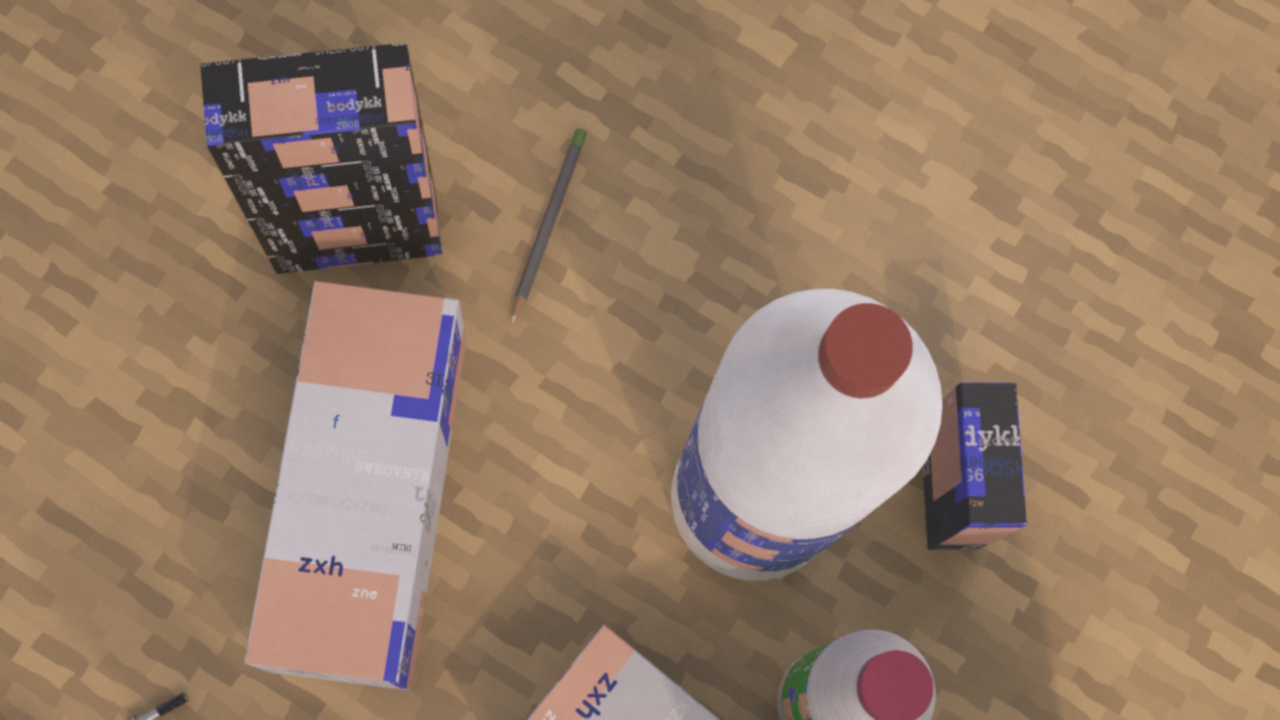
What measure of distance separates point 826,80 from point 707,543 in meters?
0.287

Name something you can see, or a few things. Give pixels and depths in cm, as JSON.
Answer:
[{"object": "box", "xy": [975, 469], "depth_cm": 75.9}, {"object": "pencil", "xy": [549, 220], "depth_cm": 86.4}]

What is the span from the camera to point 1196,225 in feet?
2.927

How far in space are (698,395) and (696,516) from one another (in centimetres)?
11.0

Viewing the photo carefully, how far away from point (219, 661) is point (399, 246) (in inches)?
9.11

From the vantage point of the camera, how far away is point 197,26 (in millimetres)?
888

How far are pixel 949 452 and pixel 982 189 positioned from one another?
0.177m

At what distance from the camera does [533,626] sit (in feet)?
2.677

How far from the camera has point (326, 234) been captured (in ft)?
2.641

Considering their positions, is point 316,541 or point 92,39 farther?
point 92,39

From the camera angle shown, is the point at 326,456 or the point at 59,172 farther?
the point at 59,172

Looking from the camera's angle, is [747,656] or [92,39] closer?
[747,656]

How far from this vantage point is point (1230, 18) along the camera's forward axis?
926 mm

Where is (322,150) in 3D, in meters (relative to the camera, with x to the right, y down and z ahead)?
(-0.140, -0.092, 0.700)

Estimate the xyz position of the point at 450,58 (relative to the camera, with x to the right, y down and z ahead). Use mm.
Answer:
(-106, -169, 892)

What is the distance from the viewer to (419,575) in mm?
766

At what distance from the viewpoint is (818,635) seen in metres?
0.823

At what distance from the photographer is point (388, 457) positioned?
75.6 centimetres
